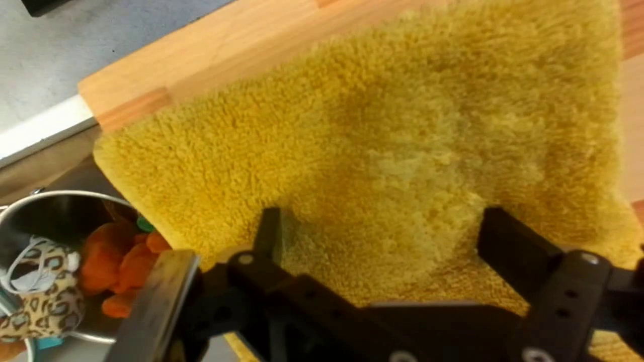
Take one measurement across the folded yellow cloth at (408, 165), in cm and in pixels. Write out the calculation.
Actual size ≈ 19.0 cm
Opposite edges: (123, 195), (619, 144)
Apparent size = √((619 - 123)² + (195 - 144)²) = 499 px
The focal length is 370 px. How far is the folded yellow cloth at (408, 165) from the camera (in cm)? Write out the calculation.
Depth = focal length · actual size / apparent size = 370 · 19.0 / 499 = 14.1 cm
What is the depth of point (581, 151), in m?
0.13
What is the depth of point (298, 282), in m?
0.10
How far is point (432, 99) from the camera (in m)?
0.13
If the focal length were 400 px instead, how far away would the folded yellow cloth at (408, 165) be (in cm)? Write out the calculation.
Depth = focal length · actual size / apparent size = 400 · 19.0 / 499 = 15.2 cm
